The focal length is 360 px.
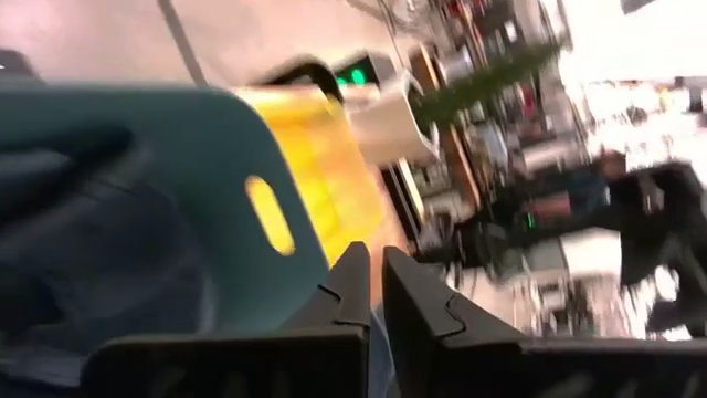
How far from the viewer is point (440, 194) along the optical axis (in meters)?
1.803

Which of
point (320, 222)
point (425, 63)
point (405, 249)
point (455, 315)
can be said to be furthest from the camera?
point (425, 63)

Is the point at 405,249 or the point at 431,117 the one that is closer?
the point at 431,117

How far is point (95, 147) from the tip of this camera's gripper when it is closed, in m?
0.201

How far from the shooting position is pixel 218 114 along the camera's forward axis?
24.7 centimetres

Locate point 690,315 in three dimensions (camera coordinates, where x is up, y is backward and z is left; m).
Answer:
(-0.094, -0.293, -0.277)

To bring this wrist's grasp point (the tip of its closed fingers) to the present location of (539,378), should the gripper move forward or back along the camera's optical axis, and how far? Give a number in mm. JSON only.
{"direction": "back", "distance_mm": 72}

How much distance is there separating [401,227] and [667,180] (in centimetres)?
51.0

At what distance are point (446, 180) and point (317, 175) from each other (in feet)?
4.360

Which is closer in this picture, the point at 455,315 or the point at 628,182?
the point at 455,315

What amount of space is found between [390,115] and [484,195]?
138.3 centimetres

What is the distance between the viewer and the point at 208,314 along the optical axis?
11.90 inches

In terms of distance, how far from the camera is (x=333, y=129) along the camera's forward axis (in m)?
0.545

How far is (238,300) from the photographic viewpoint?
30.9 cm

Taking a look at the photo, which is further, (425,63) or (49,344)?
(425,63)

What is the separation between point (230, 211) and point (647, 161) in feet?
1.233

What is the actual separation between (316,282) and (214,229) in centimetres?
10.5

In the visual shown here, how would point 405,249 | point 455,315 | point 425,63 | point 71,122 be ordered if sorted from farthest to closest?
point 425,63 > point 405,249 > point 71,122 > point 455,315

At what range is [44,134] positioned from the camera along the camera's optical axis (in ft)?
0.573

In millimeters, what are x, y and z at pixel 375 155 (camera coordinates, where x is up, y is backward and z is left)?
(84, -640, -34)

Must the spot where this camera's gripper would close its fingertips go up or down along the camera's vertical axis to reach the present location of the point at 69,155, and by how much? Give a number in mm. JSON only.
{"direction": "up", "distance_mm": 46}

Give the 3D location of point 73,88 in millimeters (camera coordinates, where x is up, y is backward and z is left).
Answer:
(51, -158, 126)

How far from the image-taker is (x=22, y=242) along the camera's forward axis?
208 millimetres

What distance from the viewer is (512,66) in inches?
20.89

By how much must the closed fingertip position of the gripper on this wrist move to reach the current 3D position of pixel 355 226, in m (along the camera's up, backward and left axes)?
(-0.018, -0.447, 0.011)

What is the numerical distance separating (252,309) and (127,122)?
17.1 cm

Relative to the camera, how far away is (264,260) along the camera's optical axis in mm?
302
